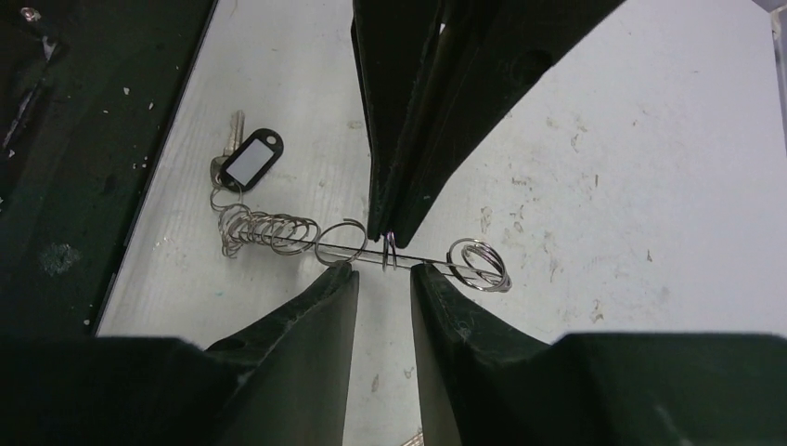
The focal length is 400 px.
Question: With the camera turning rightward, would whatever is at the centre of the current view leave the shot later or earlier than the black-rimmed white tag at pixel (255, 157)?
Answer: Later.

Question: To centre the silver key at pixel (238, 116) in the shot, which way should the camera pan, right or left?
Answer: Left.

